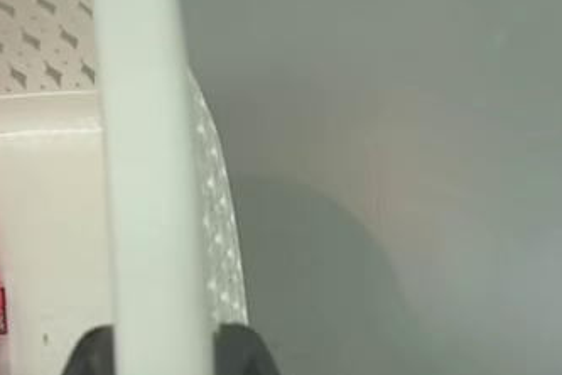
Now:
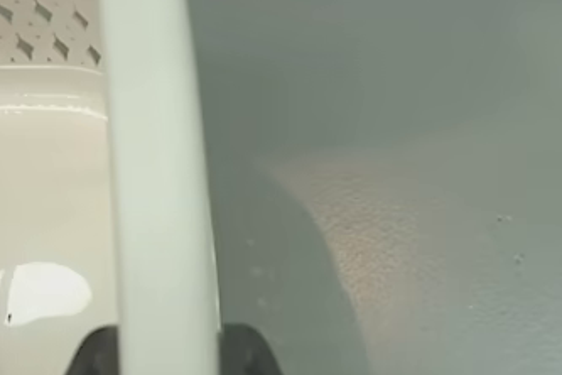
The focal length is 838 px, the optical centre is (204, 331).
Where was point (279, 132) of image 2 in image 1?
out of view
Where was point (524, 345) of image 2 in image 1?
out of view
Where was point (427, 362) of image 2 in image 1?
[490, 58]
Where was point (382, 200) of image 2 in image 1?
out of view
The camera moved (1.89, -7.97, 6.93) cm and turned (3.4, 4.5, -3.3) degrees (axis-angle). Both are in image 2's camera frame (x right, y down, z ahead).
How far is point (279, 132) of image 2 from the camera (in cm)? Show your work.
Same point in image 1: out of view, so can't triangulate
Depth ≈ 24.6 cm
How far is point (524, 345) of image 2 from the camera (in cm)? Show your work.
Same point in image 1: out of view, so can't triangulate
Depth ≈ 22.2 cm
